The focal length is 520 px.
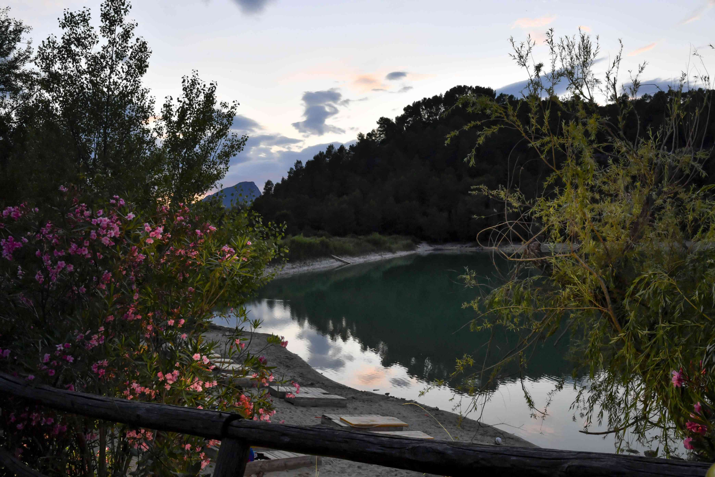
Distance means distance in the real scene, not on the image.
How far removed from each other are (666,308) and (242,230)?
446 cm

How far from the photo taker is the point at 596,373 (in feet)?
20.8

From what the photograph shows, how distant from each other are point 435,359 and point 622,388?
26.7ft

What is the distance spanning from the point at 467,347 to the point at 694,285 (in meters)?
11.7

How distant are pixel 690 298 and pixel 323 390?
748 centimetres

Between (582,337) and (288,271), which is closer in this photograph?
(582,337)

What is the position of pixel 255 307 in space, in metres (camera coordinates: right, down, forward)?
(-4.15, 2.83, 21.16)

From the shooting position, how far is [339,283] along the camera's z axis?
2906cm

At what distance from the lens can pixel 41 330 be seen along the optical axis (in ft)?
8.75

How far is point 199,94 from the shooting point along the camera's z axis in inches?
559

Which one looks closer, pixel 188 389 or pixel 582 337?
pixel 188 389

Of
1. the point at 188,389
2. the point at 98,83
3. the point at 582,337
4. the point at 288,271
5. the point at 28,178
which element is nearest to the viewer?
the point at 188,389

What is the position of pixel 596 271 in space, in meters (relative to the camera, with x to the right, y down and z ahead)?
(1.97, 0.27, 4.27)

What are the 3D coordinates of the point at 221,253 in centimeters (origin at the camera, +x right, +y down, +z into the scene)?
(-101, 11, 383)

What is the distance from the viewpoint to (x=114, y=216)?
2.99m

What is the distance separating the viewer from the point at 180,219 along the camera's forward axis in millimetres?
3605

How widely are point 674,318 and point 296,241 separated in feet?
109

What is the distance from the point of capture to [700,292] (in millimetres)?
3342

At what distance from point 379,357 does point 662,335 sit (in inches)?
446

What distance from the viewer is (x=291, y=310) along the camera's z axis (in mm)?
20906

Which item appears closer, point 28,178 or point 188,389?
point 188,389

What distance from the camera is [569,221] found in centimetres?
437

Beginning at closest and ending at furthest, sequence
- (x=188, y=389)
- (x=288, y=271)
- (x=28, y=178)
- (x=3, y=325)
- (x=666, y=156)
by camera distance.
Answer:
(x=3, y=325)
(x=188, y=389)
(x=666, y=156)
(x=28, y=178)
(x=288, y=271)
